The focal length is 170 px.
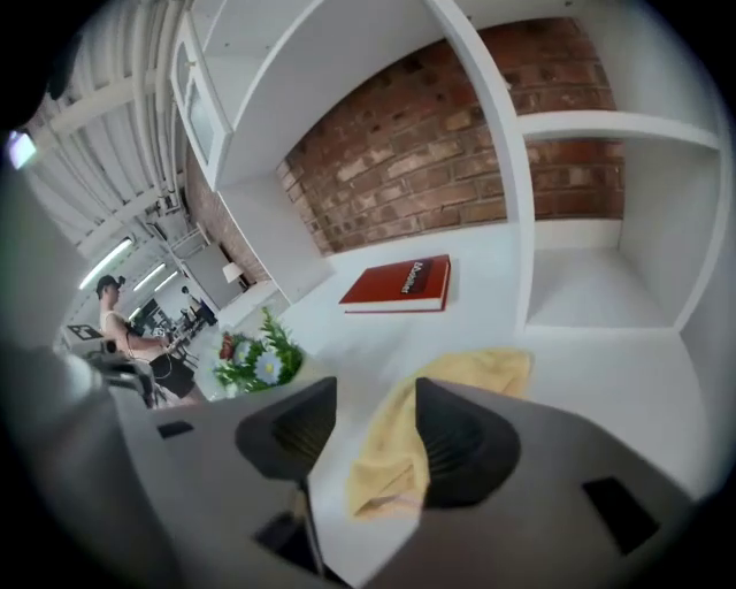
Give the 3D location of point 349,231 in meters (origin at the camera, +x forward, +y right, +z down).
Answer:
(0.683, -0.104, -0.252)

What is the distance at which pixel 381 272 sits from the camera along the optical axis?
481 mm

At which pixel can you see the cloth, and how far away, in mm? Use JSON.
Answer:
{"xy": [396, 442], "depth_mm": 169}

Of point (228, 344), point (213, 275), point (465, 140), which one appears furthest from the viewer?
point (213, 275)

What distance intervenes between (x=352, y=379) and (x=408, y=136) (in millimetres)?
576

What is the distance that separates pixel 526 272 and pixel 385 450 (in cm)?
26.6

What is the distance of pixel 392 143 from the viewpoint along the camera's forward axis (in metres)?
0.39

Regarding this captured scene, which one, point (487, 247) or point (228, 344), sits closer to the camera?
point (228, 344)

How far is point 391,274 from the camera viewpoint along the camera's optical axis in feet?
1.44

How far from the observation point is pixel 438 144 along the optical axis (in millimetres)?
341

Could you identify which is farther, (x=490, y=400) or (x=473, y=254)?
(x=473, y=254)

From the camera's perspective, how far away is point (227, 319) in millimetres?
1150

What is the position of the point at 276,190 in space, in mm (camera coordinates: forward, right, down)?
(578, -389, -409)

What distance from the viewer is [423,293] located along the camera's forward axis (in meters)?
0.32

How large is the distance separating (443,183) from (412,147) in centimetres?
12.7

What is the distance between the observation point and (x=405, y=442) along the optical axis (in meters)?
0.17

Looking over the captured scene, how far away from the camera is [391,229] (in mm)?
579

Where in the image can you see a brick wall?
(460,137)

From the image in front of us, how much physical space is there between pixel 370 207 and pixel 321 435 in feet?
2.00
